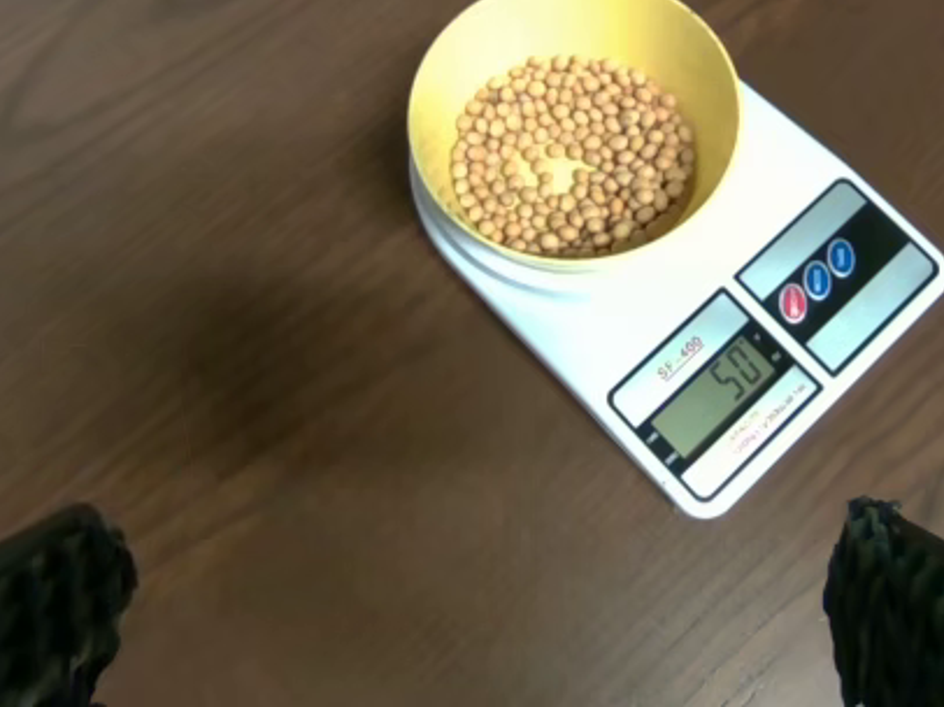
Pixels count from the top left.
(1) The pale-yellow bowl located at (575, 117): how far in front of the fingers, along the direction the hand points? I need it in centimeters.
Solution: Around 24.0 centimeters
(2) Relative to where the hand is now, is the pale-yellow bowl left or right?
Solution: Right
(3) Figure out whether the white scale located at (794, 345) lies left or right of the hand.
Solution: Right
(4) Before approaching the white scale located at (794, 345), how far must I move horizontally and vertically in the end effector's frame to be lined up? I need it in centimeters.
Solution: 12.3 centimeters to the right, 8.0 centimeters down
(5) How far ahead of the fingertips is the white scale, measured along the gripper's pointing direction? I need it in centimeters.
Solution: Around 18.9 centimeters
